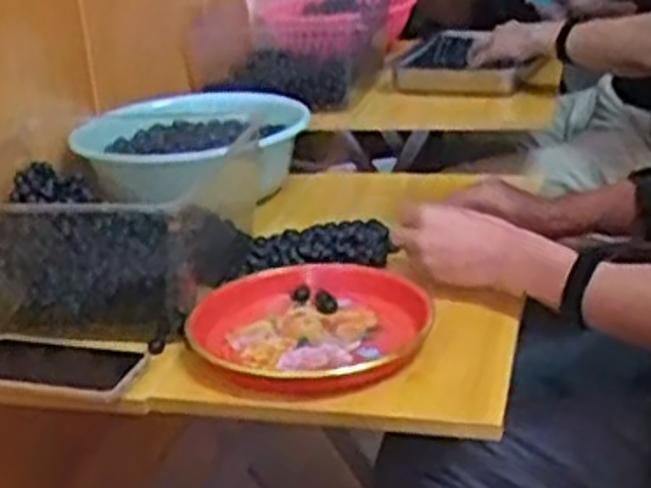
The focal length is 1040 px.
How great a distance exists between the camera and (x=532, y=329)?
1048 mm

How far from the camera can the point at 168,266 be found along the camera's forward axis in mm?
964

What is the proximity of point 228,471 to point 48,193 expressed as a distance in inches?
14.43

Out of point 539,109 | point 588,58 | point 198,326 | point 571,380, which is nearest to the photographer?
point 198,326

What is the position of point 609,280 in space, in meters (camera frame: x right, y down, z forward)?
(0.243, 0.032, 0.897)

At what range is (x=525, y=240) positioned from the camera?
3.210 feet

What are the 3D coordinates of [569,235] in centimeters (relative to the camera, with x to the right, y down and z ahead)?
(27.9, -1.0, 120.4)

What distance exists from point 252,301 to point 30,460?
0.324 metres

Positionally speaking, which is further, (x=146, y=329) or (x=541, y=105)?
(x=541, y=105)

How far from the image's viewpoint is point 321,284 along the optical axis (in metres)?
1.019

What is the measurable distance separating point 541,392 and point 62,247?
1.727ft

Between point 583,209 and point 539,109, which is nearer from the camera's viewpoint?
point 583,209

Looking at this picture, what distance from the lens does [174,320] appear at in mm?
960

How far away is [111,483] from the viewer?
112.8cm

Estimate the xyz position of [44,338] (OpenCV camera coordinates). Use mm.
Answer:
(-268, 90, 979)

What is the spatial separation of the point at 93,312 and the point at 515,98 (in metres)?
0.877

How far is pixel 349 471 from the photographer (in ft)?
4.281

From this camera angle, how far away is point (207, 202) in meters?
1.210

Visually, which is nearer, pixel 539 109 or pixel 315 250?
pixel 315 250

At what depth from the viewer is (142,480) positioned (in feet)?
3.683

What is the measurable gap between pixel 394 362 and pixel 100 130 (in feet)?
1.959

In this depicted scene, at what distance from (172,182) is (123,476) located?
340 mm

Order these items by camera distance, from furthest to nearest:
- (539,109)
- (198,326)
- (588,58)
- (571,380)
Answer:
(539,109) > (588,58) > (571,380) > (198,326)
